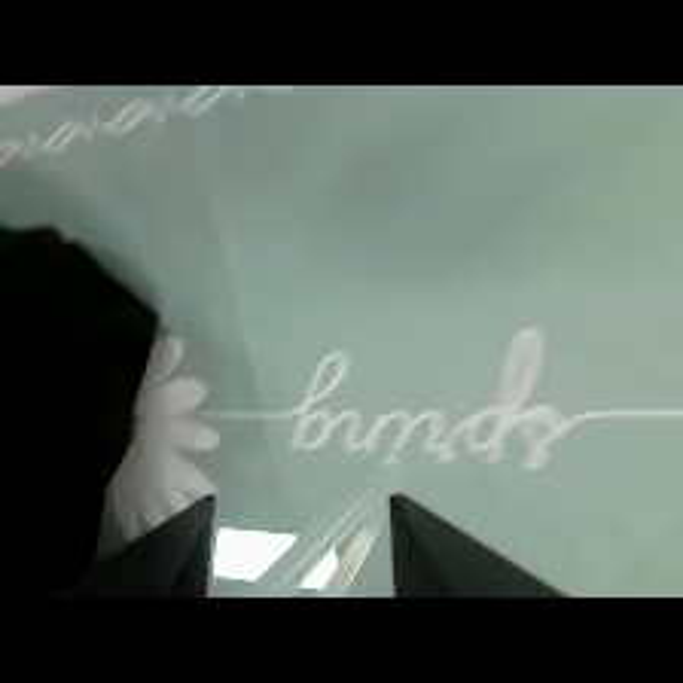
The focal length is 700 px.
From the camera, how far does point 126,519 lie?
1.127 ft

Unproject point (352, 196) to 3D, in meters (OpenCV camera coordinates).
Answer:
(0.019, -0.062, 0.235)

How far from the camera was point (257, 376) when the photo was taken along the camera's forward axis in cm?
27.7

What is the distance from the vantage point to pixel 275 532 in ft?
0.975

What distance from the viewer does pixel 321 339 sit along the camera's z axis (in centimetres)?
25.7

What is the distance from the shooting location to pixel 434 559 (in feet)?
0.504

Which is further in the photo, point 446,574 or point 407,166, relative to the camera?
point 407,166

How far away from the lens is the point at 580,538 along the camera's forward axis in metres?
0.231

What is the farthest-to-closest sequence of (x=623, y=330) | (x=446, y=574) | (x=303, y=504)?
(x=303, y=504) → (x=623, y=330) → (x=446, y=574)

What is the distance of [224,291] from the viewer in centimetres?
27.2

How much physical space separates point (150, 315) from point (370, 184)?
11.3cm

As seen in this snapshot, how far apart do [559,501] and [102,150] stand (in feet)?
0.707

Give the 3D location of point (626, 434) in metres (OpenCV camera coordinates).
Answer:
(0.101, 0.017, 0.214)

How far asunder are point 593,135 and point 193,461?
0.200m

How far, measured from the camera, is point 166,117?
0.260 meters

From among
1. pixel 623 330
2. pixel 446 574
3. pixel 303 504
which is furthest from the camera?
pixel 303 504

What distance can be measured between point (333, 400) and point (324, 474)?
0.032m

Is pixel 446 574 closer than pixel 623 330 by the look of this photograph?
Yes

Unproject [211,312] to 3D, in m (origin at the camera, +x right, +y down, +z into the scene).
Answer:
(-0.034, -0.027, 0.278)

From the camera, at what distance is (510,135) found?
0.207 meters

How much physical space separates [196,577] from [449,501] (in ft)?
0.367

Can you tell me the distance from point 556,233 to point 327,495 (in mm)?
131
